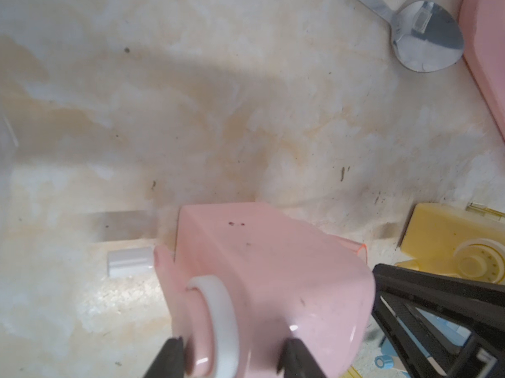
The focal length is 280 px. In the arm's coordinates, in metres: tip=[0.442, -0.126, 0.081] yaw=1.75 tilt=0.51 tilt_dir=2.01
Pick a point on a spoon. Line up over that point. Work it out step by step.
Spoon: pixel (425, 30)
Spot straight below the gripper: (221, 339)
Error right in the picture ≈ 0.168 m
Error up in the picture ≈ 0.104 m
Picture right, in the arm's axes = (cos(yaw), sin(yaw)) = (cos(1.75), sin(1.75)) = (-0.178, 0.984)
Picture up, in the arm's axes = (-sin(yaw), cos(yaw)) = (-0.984, -0.178)
Move = error right * picture right + error up * picture up = 0.168 * (-0.178, 0.984) + 0.104 * (-0.984, -0.178) = (-0.132, 0.147) m
Target = tip + move = (0.442, -0.126) + (-0.132, 0.147) = (0.310, 0.021) m
Length of the move = sqrt((-0.132)^2 + 0.147^2) = 0.198 m
Lined up before moving (within 0.02 m)? 0.198 >= 0.02, so no
